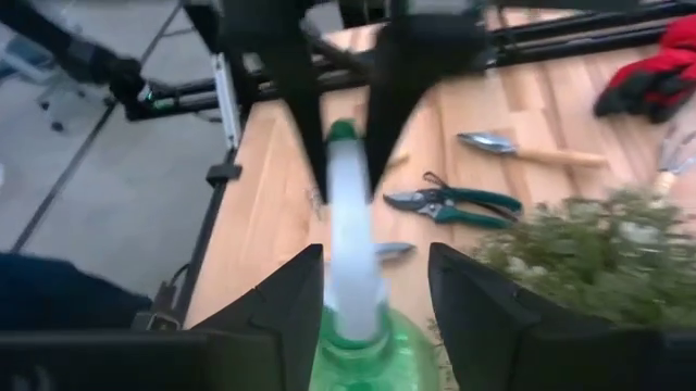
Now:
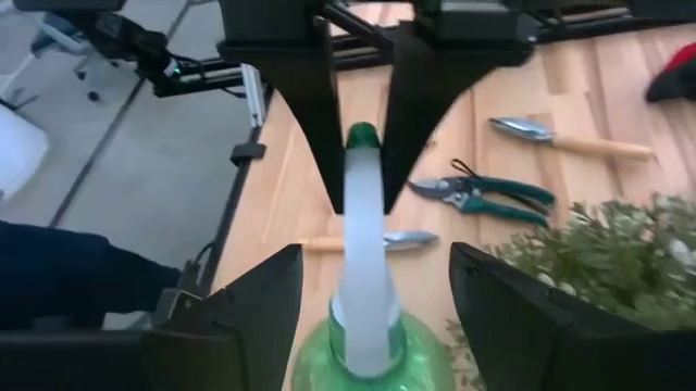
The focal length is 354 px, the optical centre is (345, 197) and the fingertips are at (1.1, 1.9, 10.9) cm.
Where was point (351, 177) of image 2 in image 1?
[335, 167]
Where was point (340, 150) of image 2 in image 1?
[322, 144]
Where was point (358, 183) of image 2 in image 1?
[342, 171]
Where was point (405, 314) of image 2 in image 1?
[391, 308]
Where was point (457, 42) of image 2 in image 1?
[427, 35]
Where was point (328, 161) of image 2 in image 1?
[313, 152]
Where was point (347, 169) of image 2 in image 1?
[330, 161]
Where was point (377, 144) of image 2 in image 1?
[360, 136]
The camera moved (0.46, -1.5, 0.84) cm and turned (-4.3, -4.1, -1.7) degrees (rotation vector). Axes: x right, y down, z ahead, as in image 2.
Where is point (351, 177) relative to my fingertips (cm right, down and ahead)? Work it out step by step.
Same point in image 1: (335, 167)
Lens distortion: small
Corrected for the turn = (335, 167) rotated by (4.3, 4.1, 1.7) degrees = (362, 140)
Parallax in y = 140 - 177 = -37 px
Pixels from centre = 140 - 197 = -57 px
Depth = (focal length * move down - pixels from centre * move ahead) / parallax = (354 * (-1.5) - (-57) * 0.84) / (-37) = (-531 - (-47.88)) / (-37) = -483.12 / (-37) = 13.1 cm
Right of the camera = (x - centre x) * depth / focal length = (351 - 345) * 13.1 / 354 = 0.2 cm
Down from the camera = (y - centre y) * depth / focal length = (177 - 197) * 13.1 / 354 = -0.7 cm
From the fingertips = (right, down, depth) - fingertips = (0.2, -0.7, 13.1) - (1.1, 1.9, 10.9) = (-0.9, -2.6, 2.2) cm
If I closed now, would that point be between the fingertips? no
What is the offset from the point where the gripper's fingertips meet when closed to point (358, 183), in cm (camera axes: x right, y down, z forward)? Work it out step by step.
Same point in image 1: (342, 171)
Lens distortion: small
Corrected for the turn = (342, 171) rotated by (4.3, 4.1, 1.7) degrees = (369, 144)
Parallax in y = 144 - 183 = -39 px
Pixels from centre = 144 - 197 = -53 px
Depth = (focal length * move down - pixels from centre * move ahead) / parallax = (354 * (-1.5) - (-53) * 0.84) / (-39) = (-531 - (-44.52)) / (-39) = -486.48 / (-39) = 12.5 cm
Right of the camera = (x - centre x) * depth / focal length = (358 - 345) * 12.5 / 354 = 0.5 cm
Down from the camera = (y - centre y) * depth / focal length = (183 - 197) * 12.5 / 354 = -0.5 cm
From the fingertips = (right, down, depth) - fingertips = (0.5, -0.5, 12.5) - (1.1, 1.9, 10.9) = (-0.6, -2.4, 1.6) cm
If I closed now, would that point be between the fingertips? no
